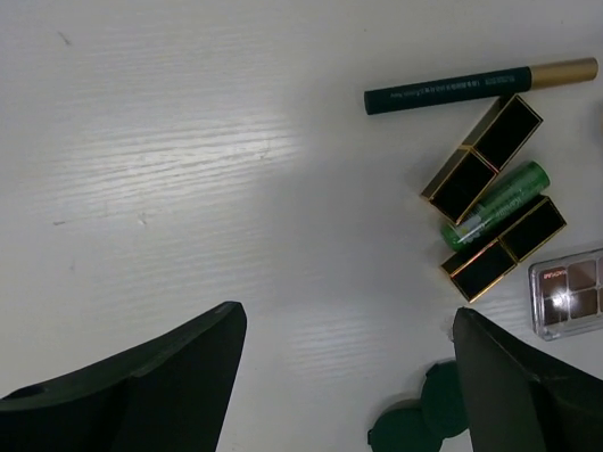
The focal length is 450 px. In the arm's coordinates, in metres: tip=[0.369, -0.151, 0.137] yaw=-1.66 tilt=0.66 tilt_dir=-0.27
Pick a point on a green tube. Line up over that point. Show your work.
Green tube: pixel (527, 180)
Spot straight below the gripper: (327, 244)
Offset right in the picture ≈ 0.113 m
Offset up in the picture ≈ 0.039 m
Picture right, in the arm's axes = (cos(yaw), sin(yaw)) = (cos(-1.66), sin(-1.66)) = (-0.089, -0.996)
Picture up, in the arm's axes = (-sin(yaw), cos(yaw)) = (0.996, -0.089)
Move = offset right × picture right + offset up × picture up = 0.113 × (-0.089, -0.996) + 0.039 × (0.996, -0.089) = (0.029, -0.116) m
Goal = tip + move = (0.369, -0.151) + (0.029, -0.116) = (0.398, -0.267) m
Length of the move = √(0.029² + (-0.116)²) = 0.120 m
Already lined up (within 0.02 m)? 0.120 ≥ 0.02, so no
